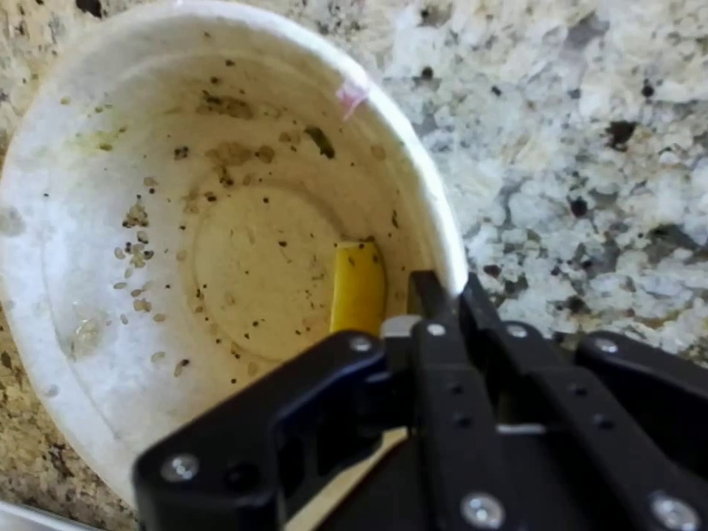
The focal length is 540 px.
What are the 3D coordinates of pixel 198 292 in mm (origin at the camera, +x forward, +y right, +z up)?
(259, -75, -13)

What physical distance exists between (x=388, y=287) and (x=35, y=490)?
0.323m

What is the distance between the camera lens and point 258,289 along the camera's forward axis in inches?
9.73

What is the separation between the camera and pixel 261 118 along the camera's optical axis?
0.208m

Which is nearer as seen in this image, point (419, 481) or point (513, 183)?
point (419, 481)

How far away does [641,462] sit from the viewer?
77 millimetres

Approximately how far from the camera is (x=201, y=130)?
217 mm

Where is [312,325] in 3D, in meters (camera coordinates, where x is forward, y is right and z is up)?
(0.241, -0.019, -0.027)

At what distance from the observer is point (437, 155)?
216 mm

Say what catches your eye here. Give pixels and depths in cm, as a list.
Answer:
- yellow wedge (356,290): 21.3 cm

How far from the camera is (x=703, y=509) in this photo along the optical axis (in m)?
0.069

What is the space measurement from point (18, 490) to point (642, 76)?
45.6 centimetres

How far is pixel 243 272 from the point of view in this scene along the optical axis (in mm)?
248

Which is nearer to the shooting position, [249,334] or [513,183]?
[513,183]

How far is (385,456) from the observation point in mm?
91

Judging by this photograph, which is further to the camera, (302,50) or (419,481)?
(302,50)

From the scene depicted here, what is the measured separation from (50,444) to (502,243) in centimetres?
32.6

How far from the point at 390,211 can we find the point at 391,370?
0.307 feet
